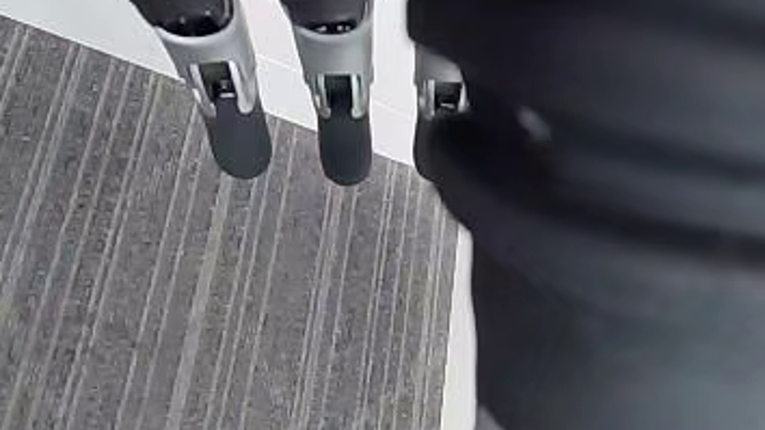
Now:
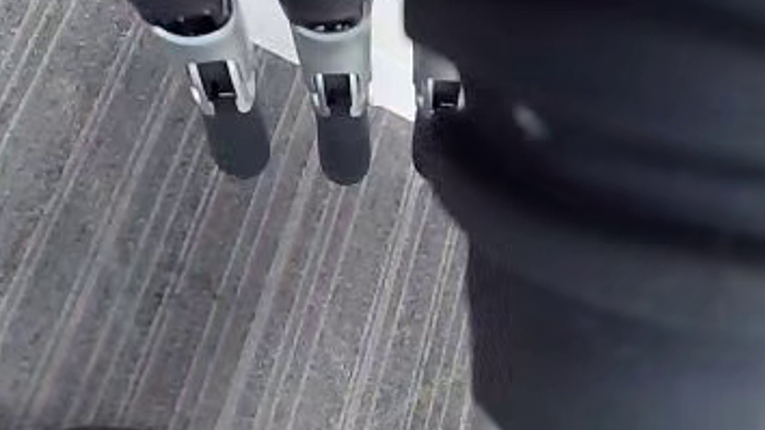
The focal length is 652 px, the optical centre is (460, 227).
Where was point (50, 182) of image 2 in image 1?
out of view
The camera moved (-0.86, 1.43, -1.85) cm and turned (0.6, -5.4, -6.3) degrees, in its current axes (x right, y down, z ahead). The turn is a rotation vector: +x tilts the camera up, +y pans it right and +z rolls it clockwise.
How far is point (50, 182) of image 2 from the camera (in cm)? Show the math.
In image 1: out of view, so can't triangulate
Depth by eye ~ 55.6 cm
